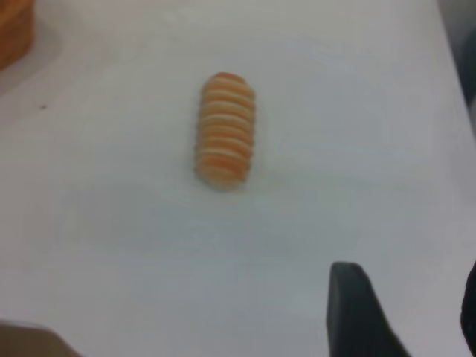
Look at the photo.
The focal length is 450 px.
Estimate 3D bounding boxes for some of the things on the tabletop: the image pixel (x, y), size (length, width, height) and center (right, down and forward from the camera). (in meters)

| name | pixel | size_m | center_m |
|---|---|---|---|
| orange striped bread roll | [227, 120] | [0.136, 0.059, 0.042] | [-0.014, -0.052, 0.497] |

